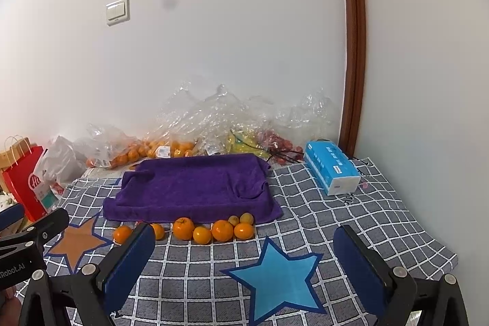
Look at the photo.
In photo terms, if a rope tied to the blue tissue pack is pulled rightwards, does the blue tissue pack move away from the centre or toward the centre?
[a] toward the centre
[b] away from the centre
b
After mirroring the image left-to-right, which would appear higher, the big orange at pixel <222, 229> or the blue tissue pack?
[a] the blue tissue pack
[b] the big orange
a
When pixel columns are numbered from the left, which object has the smaller column index, the big orange at pixel <222, 229> or the blue tissue pack?
[a] the big orange
[b] the blue tissue pack
a
A snug case is made for the big orange at pixel <222, 229> and another for the blue tissue pack. Which case should the gripper reach for to store the blue tissue pack, the smaller box or the bigger box?
[a] the smaller box
[b] the bigger box
b
